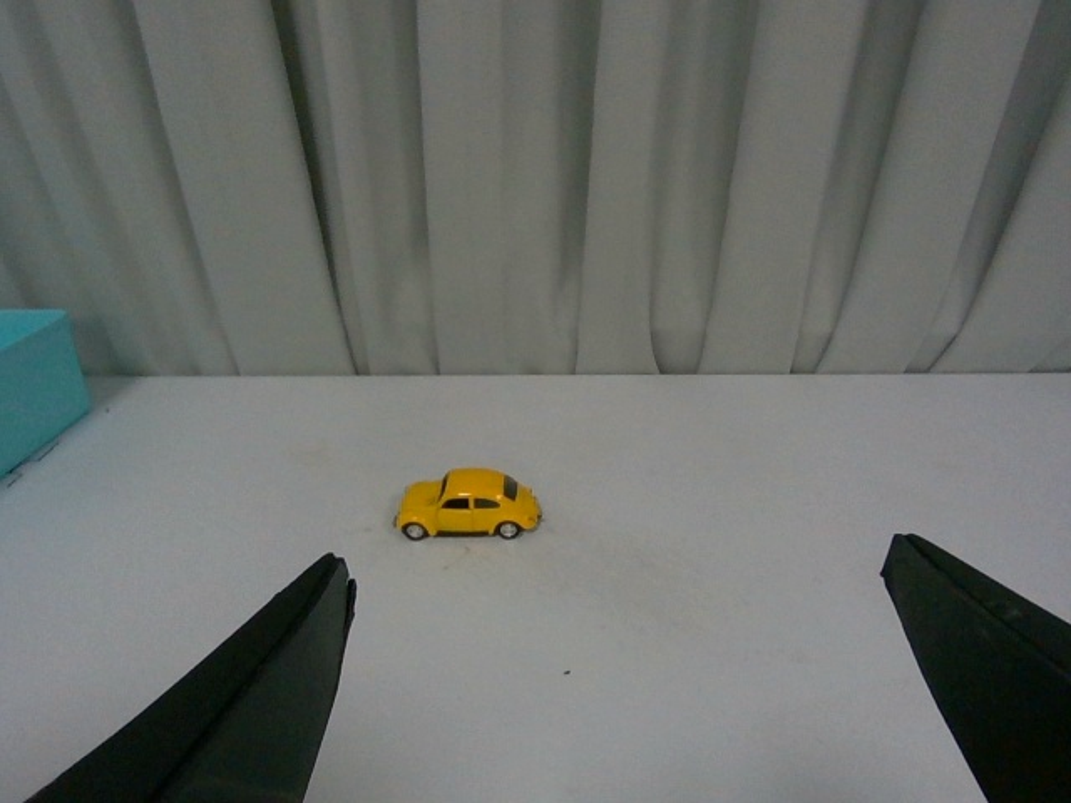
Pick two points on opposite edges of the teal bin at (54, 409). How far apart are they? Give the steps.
Actual size ≈ 12.0 cm
Edges: (45, 310), (45, 445)
Size in pixels = 445 − 310 = 135 px
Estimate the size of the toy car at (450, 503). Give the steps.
Actual size ≈ 9.6 cm
Edges: (400, 505), (537, 502)
Size in pixels = √((537 − 400)² + (505 − 502)²) = 137 px
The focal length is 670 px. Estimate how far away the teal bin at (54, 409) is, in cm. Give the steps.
Depth = focal length × actual size / size in pixels = 670 × 12.0 / 135 = 59.6 cm
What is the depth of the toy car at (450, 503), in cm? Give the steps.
Depth = focal length × actual size / size in pixels = 670 × 9.6 / 137 = 46.9 cm
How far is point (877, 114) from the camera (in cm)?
54.0
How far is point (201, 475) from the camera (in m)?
0.552
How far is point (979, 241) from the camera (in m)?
0.591
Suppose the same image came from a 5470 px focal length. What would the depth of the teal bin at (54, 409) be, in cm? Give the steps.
Depth = focal length × actual size / size in pixels = 5470 × 12.0 / 135 = 486.2 cm
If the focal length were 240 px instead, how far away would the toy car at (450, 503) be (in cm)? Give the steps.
Depth = focal length × actual size / size in pixels = 240 × 9.6 / 137 = 16.8 cm
